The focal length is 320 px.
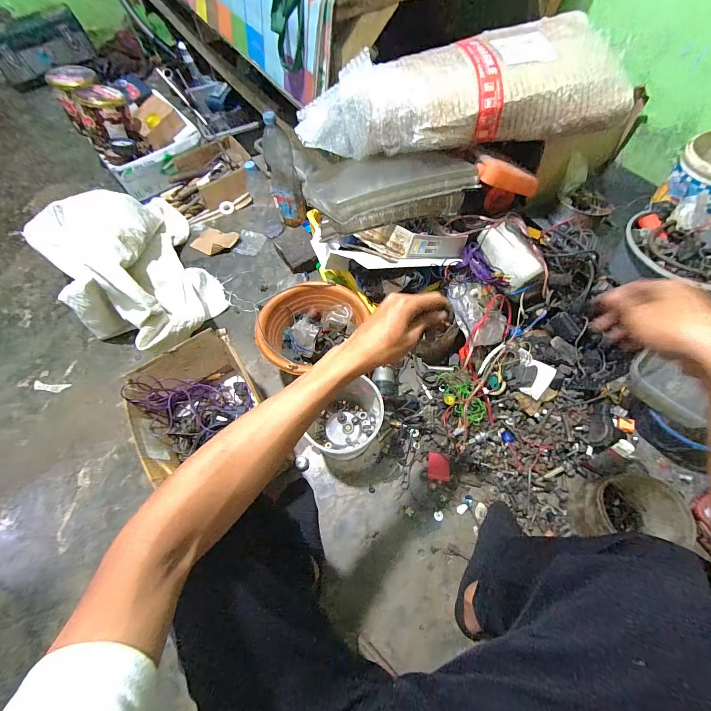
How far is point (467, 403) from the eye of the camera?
0.72m

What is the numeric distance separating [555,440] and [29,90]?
2818 millimetres

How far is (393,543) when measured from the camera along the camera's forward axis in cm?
67.6

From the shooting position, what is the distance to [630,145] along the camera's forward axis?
36.15 inches

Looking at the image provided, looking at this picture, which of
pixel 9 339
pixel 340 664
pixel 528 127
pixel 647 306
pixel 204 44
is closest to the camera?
pixel 647 306

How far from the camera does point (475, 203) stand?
2.730 feet

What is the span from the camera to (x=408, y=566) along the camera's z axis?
65.6 cm

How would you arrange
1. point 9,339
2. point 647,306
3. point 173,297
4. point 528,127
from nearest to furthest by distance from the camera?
point 647,306 < point 528,127 < point 173,297 < point 9,339

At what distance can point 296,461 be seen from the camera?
741 mm

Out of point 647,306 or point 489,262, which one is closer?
point 647,306

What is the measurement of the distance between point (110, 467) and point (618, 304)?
3.370ft

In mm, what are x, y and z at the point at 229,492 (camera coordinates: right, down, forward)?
(-106, 115, 268)

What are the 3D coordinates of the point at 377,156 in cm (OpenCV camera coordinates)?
(5.3, -47.4, 75.7)

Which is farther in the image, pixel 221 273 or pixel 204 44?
pixel 204 44

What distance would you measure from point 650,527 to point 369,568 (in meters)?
0.57

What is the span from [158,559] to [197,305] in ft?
2.47

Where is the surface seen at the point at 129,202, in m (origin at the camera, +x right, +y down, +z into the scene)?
(-0.649, -0.439, 0.916)

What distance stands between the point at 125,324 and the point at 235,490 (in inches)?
33.83

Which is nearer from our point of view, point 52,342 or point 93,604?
point 93,604

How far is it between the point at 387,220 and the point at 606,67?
1.622 ft

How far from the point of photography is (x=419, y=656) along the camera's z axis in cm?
58.9

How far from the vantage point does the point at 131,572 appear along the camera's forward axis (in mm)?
212

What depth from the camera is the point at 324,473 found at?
745 mm
